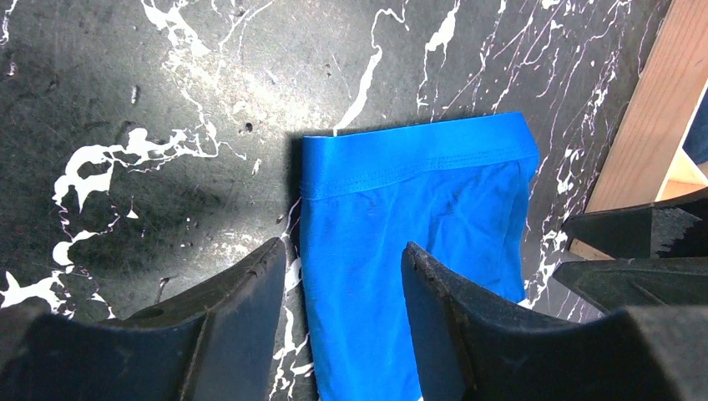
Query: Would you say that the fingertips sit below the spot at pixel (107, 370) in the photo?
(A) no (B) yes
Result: A
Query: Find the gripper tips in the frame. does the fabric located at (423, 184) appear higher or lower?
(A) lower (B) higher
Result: B
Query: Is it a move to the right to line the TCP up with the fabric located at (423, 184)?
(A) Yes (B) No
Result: A
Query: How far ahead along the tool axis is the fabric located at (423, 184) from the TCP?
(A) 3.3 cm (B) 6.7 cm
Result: B
